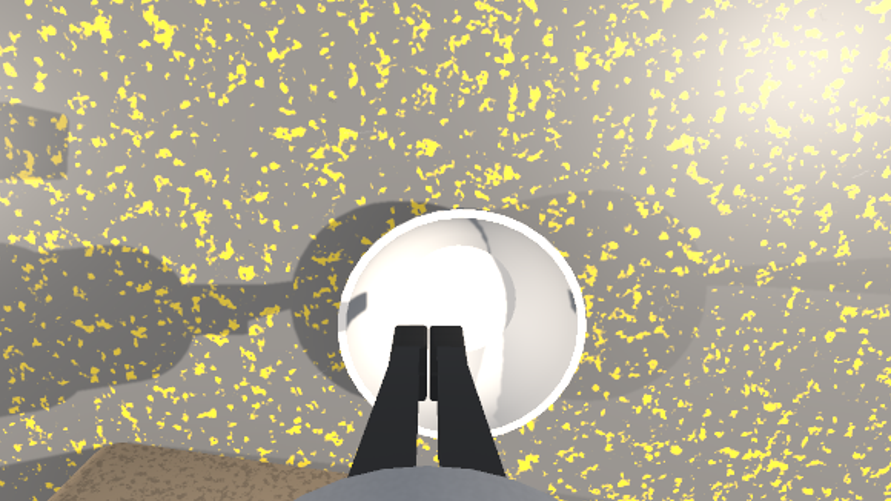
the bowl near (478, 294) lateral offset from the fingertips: Right by 0.021 meters.
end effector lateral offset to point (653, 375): Right by 0.101 meters.
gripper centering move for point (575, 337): Right by 0.055 meters, down by 0.014 meters.
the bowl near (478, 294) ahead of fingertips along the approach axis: 0.064 meters.
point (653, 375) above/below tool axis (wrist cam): Down by 0.047 meters.
